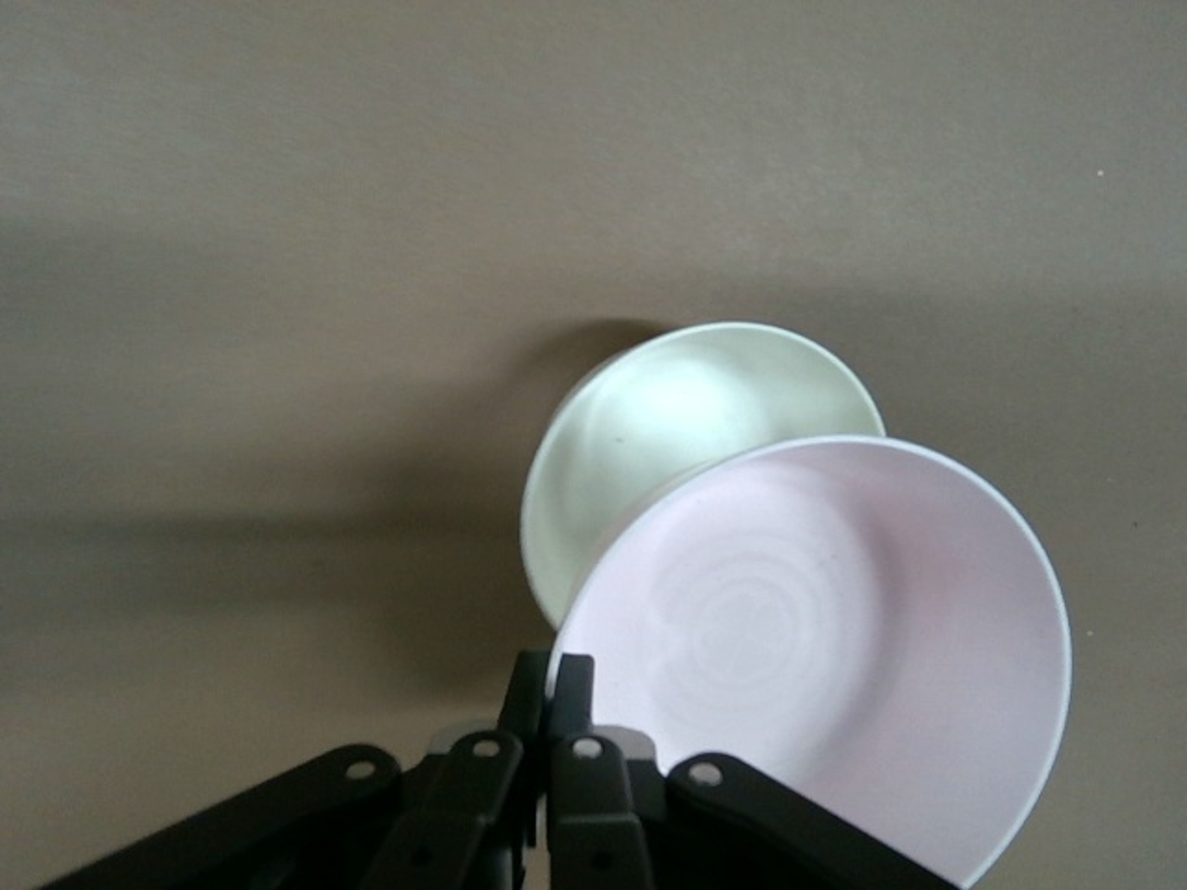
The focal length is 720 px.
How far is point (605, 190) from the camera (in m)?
0.225
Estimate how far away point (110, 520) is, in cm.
22.0
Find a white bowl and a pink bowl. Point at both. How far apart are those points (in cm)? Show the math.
White bowl: pixel (676, 425), depth ≈ 24.3 cm
Pink bowl: pixel (835, 649), depth ≈ 18.4 cm
Difference in the image plane ≈ 6.9 cm
Depth difference = 24.3 − 18.4 = 5.9 cm
Total distance = √(difference in the image plane² + depth difference²) = √(6.9² + 5.9²) = 9.1 cm
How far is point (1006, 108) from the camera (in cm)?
24.6
